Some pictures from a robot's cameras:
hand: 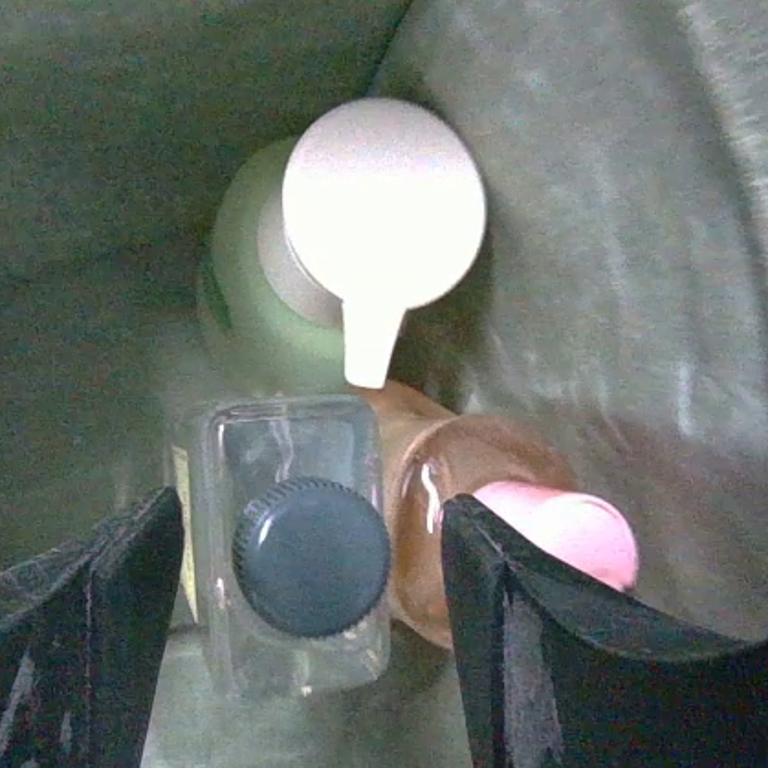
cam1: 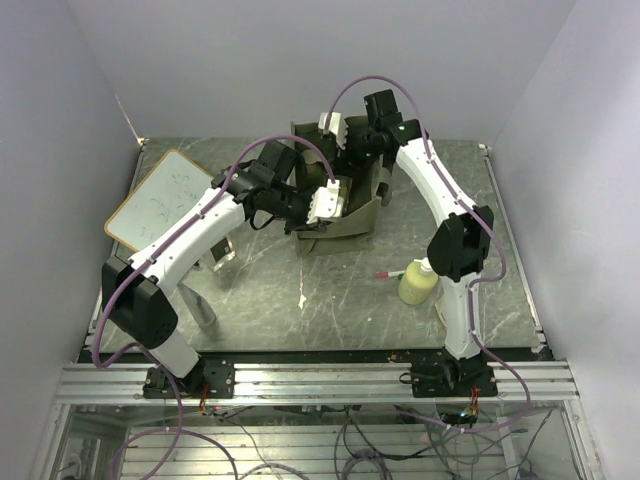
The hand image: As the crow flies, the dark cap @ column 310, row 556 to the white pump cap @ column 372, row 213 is 8 cm.
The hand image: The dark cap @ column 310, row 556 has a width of 4 cm.
